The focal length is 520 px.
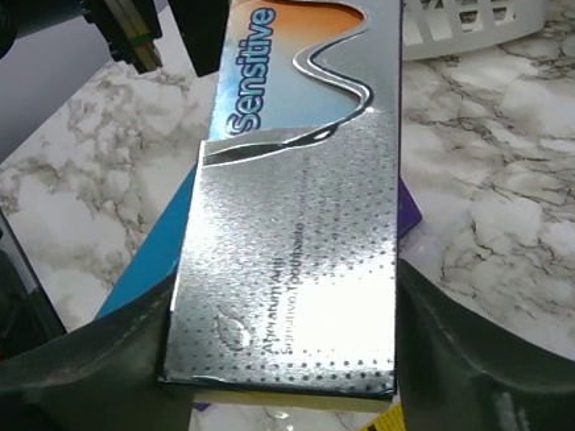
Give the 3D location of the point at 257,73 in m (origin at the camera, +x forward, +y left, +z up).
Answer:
(0.130, 0.007, 0.036)

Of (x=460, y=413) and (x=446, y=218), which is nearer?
(x=460, y=413)

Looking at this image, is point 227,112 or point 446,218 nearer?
point 227,112

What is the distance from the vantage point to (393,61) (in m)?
0.123

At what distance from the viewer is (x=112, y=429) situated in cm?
8.3

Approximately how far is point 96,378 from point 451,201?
281 mm

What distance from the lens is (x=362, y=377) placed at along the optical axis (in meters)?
0.098

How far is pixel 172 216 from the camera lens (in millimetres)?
364

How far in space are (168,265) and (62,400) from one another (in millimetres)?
277

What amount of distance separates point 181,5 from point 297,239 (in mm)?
114

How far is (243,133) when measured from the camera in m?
0.124

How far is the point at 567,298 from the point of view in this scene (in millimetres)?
261

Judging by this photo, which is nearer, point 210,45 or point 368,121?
point 368,121

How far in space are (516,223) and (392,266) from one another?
22.1 cm

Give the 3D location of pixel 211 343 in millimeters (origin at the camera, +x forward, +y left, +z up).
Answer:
(106, 15, -26)

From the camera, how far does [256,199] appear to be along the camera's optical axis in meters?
0.117

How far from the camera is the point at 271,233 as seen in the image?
11.3 centimetres

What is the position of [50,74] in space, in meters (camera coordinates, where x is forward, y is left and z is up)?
(0.652, 0.293, 0.175)

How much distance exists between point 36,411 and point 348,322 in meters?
0.058

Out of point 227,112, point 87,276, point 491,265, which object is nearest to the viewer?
point 227,112

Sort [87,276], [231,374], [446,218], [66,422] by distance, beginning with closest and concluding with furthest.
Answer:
[66,422], [231,374], [446,218], [87,276]

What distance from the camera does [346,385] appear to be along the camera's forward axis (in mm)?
97

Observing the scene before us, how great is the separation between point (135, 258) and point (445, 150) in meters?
0.223
